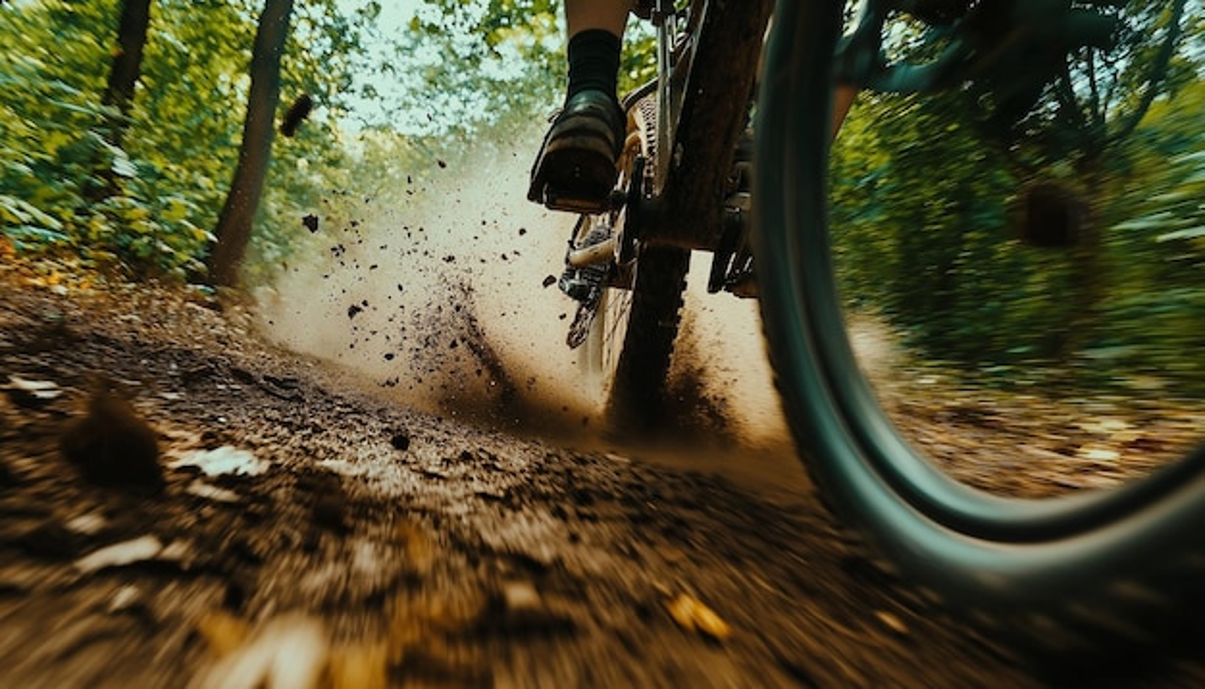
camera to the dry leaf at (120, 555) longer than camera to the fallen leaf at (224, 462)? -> No.
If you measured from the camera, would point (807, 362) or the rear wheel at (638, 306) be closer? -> Point (807, 362).
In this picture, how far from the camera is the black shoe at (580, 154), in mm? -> 920 millimetres.
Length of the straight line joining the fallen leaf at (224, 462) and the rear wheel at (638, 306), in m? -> 0.593 metres.
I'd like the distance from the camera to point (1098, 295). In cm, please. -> 46.7 centimetres.
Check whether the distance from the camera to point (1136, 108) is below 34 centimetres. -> No.
